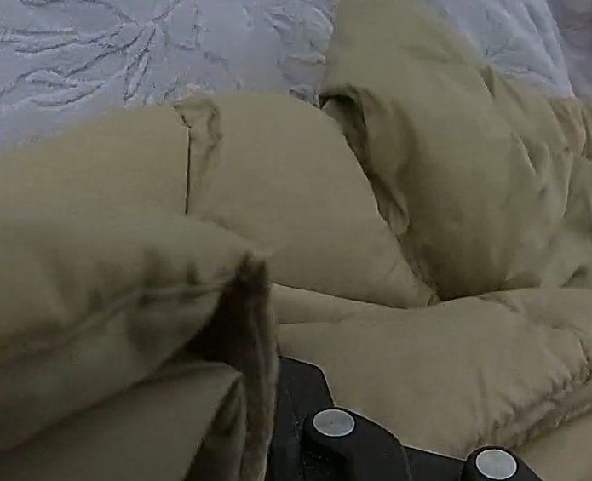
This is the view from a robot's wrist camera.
| direct distance the khaki padded coat at <450, 201>–the spot at <258, 336> | 0.112 m. |
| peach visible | No. |
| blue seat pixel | No blue seat in this image. |
